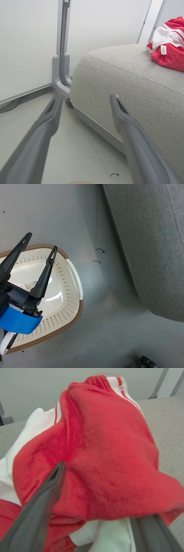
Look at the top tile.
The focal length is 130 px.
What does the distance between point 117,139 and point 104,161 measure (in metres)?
0.120

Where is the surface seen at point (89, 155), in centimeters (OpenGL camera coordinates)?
(-1.1, -24.1, -48.1)

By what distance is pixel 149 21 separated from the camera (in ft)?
4.227

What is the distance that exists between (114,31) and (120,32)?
12.1 cm

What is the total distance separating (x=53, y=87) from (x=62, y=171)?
52.3cm

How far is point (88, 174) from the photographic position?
42.7cm

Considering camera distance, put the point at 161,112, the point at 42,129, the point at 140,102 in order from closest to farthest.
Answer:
the point at 42,129 < the point at 161,112 < the point at 140,102

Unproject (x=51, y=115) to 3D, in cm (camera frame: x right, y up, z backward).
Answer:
(-2.6, -1.5, -8.1)

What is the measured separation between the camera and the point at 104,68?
0.392 m

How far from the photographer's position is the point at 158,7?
1185 millimetres

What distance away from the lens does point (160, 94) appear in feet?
0.997

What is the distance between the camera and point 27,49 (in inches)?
20.53

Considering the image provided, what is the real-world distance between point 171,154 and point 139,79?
7.97 inches

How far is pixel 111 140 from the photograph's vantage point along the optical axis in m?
0.459

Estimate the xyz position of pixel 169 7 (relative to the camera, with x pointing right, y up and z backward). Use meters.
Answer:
(0.736, 0.799, -1.130)

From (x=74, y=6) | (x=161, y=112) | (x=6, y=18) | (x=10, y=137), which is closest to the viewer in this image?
(x=161, y=112)

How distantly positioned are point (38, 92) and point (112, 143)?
1.697 ft

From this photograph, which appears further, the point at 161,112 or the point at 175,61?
the point at 175,61

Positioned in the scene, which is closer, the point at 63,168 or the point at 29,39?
the point at 63,168

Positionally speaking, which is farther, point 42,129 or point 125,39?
point 125,39

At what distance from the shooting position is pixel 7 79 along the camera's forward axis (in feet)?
1.687

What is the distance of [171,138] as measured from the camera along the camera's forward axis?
29.9 centimetres

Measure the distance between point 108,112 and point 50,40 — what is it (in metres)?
0.445
